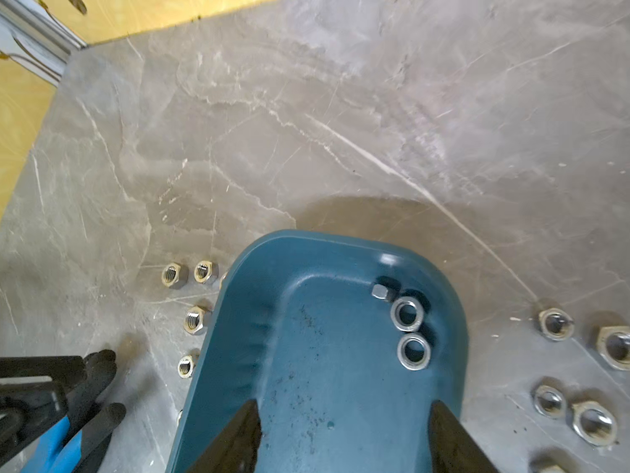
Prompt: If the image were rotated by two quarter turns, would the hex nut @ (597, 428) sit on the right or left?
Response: Left.

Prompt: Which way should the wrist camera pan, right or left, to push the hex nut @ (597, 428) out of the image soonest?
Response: Left.

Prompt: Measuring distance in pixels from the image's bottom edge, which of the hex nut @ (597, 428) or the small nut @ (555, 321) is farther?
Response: The small nut.

